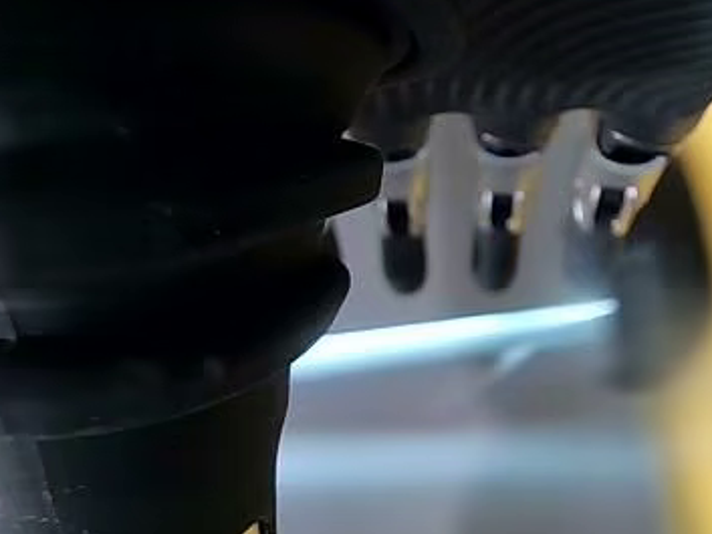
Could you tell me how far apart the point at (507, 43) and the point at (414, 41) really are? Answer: Roughly 0.7 inches
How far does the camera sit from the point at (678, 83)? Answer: Roughly 3.5 inches
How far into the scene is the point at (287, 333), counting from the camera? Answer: Roughly 2.5 inches
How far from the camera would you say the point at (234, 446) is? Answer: Roughly 2.7 inches
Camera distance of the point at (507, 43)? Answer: Roughly 3.0 inches
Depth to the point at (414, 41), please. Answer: Roughly 2.6 inches
